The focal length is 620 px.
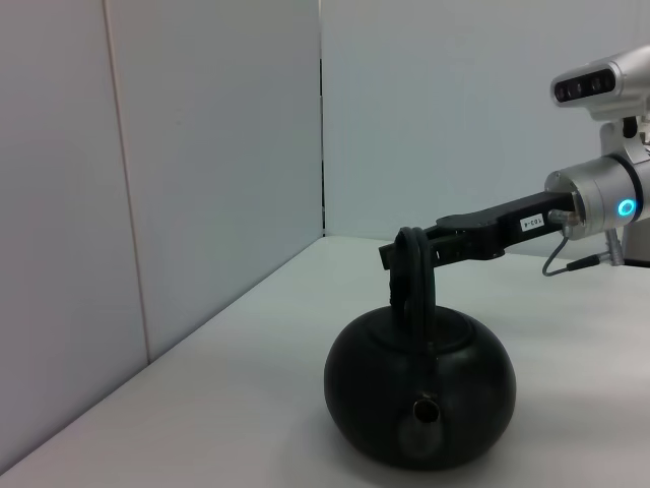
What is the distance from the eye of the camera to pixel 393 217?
0.886 metres

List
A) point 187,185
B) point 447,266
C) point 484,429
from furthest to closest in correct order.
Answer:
point 447,266 → point 187,185 → point 484,429

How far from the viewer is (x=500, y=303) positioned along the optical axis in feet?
2.232

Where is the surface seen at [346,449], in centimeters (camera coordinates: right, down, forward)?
(2.1, 14.8, 45.3)

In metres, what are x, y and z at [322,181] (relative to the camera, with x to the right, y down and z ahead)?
(0.006, -0.096, 0.907)

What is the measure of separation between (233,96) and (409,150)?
28.7 cm

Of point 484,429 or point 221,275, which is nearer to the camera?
point 484,429

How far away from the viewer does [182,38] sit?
565mm

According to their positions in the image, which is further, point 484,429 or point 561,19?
point 561,19

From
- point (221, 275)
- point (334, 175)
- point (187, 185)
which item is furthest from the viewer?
point (334, 175)

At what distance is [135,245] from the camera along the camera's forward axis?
54.5cm

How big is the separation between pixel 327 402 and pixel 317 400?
0.077 metres

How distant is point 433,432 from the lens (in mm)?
379

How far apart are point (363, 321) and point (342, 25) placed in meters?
0.509

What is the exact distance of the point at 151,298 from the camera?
57.6 centimetres

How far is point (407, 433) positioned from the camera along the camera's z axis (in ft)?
1.263

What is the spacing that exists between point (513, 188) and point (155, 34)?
1.602 ft

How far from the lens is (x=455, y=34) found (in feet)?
2.520

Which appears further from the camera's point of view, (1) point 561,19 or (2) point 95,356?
(1) point 561,19

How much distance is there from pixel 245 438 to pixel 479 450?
176mm

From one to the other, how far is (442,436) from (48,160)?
1.079 ft

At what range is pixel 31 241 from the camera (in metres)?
0.443

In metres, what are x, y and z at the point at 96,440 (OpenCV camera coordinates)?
(-0.168, 0.148, 0.474)
